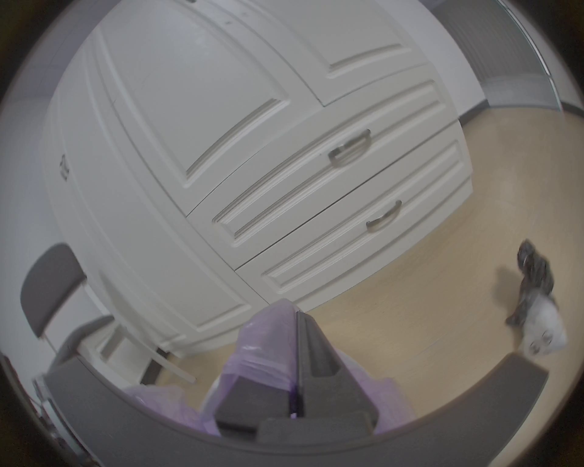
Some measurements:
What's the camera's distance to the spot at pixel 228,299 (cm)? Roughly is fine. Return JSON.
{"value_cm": 44}
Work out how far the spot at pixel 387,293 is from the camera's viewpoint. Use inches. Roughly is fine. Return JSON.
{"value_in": 14}
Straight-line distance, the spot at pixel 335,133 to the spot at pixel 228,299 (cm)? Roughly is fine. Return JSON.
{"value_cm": 52}
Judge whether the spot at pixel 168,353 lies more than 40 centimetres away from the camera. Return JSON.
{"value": true}
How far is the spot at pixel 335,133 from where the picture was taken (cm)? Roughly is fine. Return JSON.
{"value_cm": 29}
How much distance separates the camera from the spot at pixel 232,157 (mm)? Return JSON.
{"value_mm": 297}
